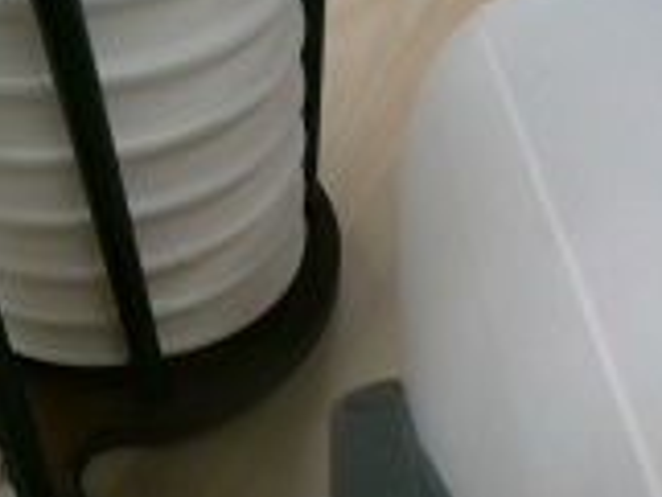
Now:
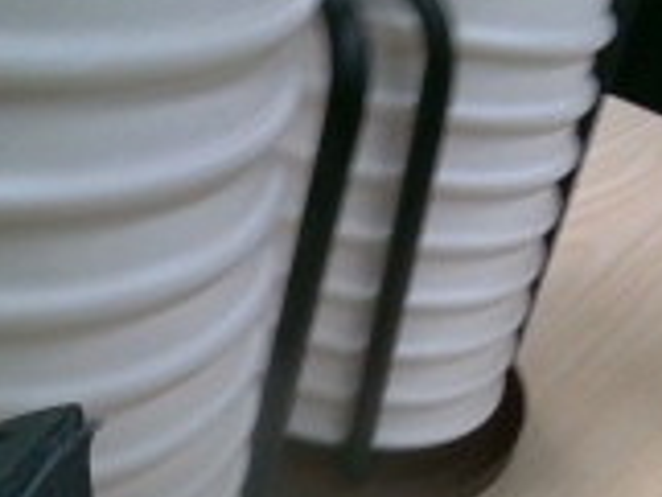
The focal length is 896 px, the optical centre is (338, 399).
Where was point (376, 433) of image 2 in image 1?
[160, 344]
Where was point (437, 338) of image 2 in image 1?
[191, 238]
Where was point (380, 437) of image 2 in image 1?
[168, 346]
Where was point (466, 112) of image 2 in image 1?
out of view
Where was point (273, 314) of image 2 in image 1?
out of view
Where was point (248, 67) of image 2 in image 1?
out of view
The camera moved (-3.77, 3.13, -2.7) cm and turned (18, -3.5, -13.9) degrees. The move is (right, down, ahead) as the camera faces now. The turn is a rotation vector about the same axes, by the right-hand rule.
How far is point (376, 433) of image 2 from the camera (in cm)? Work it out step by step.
Same point in image 1: (160, 344)
Lens distortion: small
With the camera's turn undone = (160, 344) rotated by (-18, 3.5, 13.9) degrees = (197, 591)
Parallax in x = 197 - 376 = -179 px
Pixels from centre = 197 - 338 = -141 px
Depth = (focal length * move right - pixels from centre * move ahead) / parallax = (896 * (-3.77) - (-141) * (-2.7)) / (-179) = (-3377.92 - 380.7) / (-179) = -3758.62 / (-179) = 21.0 cm
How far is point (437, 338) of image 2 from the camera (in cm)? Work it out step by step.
Same point in image 1: (191, 238)
Lens distortion: small
With the camera's turn undone = (191, 238) rotated by (-18, 3.5, 13.9) degrees = (256, 496)
Parallax in x = 256 - 437 = -181 px
Pixels from centre = 256 - 338 = -82 px
Depth = (focal length * move right - pixels from centre * move ahead) / parallax = (896 * (-3.77) - (-82) * (-2.7)) / (-181) = (-3377.92 - 221.4) / (-181) = -3599.32 / (-181) = 19.9 cm
